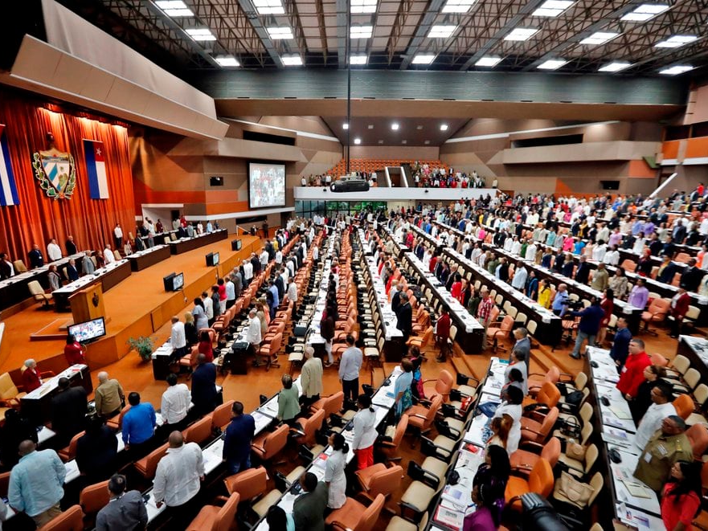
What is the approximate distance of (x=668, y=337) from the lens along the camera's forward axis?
8.79 m

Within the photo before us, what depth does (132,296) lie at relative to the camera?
38.8 ft

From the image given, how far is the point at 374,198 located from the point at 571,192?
14.5 meters

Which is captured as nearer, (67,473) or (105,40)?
(67,473)

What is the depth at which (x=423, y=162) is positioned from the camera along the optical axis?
36683 millimetres

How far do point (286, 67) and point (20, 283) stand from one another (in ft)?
46.7

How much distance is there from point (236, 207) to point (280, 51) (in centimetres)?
1113

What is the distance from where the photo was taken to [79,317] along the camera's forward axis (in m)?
8.64

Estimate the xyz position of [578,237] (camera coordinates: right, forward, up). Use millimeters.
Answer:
(9430, 15184, 1189)

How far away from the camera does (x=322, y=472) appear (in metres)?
4.47

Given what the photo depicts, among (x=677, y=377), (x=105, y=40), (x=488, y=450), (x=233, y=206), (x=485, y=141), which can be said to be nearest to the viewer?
(x=488, y=450)

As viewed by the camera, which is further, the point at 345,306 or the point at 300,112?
the point at 300,112

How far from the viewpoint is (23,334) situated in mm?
8972

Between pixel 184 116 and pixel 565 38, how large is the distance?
1677cm

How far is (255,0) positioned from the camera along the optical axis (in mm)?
11302

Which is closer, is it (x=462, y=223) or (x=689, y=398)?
(x=689, y=398)

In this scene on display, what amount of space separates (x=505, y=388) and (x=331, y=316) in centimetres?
466

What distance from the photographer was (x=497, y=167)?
31.3 metres

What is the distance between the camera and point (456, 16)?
527 inches

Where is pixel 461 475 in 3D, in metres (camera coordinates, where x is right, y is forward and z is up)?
(1.30, 4.34, -2.53)

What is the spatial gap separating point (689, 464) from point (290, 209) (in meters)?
28.7

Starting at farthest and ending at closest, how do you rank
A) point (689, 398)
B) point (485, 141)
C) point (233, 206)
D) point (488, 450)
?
point (485, 141), point (233, 206), point (689, 398), point (488, 450)

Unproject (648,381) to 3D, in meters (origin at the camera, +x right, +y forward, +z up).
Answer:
(4.14, 5.08, -1.64)
